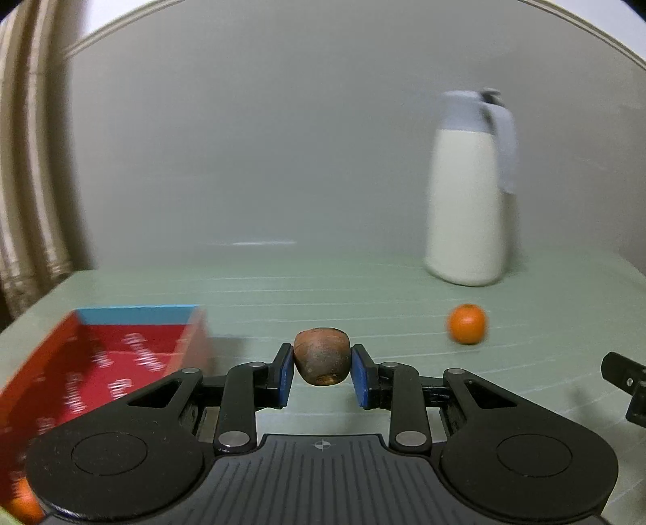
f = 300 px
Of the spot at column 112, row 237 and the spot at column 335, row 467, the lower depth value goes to the spot at column 335, row 467.
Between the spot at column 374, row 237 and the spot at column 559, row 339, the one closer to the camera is the spot at column 559, row 339.
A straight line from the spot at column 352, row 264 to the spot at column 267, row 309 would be 17.2cm long.
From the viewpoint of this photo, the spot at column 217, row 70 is 40.0cm away.
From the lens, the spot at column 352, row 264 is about 47.3cm away.
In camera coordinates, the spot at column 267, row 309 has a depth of 36.1cm.
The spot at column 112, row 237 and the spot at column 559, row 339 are 79.7cm apart.
